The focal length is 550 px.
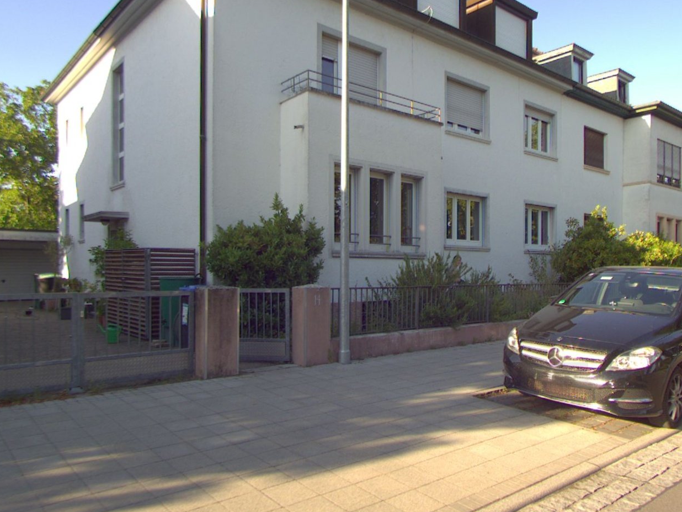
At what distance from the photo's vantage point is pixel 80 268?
17.7m

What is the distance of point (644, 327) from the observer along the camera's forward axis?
216 inches

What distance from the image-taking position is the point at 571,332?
5539 mm

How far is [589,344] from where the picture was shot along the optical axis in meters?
5.47

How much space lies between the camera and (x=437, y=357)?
8.55 meters

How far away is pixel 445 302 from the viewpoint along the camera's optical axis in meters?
10.1

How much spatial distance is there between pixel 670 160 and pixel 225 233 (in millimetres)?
19891

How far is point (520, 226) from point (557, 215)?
2303 mm

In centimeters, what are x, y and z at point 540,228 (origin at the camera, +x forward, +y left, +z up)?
(1795, -656, 86)

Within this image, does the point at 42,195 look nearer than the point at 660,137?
No

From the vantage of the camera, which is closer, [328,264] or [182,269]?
[328,264]

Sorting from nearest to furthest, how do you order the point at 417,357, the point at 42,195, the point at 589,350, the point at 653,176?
1. the point at 589,350
2. the point at 417,357
3. the point at 653,176
4. the point at 42,195

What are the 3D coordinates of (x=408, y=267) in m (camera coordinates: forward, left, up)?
(10.70, -1.32, -0.22)

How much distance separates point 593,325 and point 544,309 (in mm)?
875

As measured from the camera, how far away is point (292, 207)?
10987mm

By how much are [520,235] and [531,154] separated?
99.7 inches

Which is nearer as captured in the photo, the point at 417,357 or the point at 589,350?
the point at 589,350

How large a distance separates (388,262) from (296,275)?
3.01 meters

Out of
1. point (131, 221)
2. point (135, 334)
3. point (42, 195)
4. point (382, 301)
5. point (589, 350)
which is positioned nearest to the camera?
point (589, 350)

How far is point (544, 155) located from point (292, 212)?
34.0ft

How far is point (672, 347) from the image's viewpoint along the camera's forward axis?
5249 mm

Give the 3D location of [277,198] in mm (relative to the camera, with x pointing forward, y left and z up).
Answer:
(11336, 1295, 1129)

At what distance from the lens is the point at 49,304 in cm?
1791
